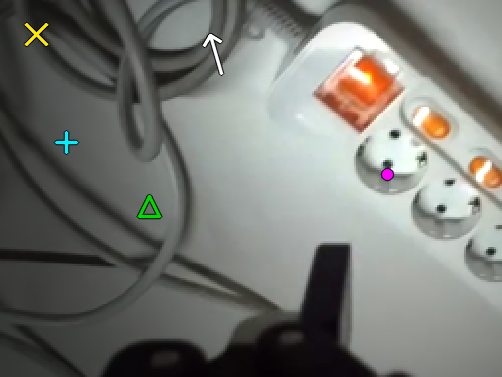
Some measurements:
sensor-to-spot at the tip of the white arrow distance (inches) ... 16
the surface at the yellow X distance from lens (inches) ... 16
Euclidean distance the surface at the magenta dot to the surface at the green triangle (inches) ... 6
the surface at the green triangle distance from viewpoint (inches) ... 19
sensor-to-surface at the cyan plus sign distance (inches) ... 18
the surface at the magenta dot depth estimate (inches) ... 16
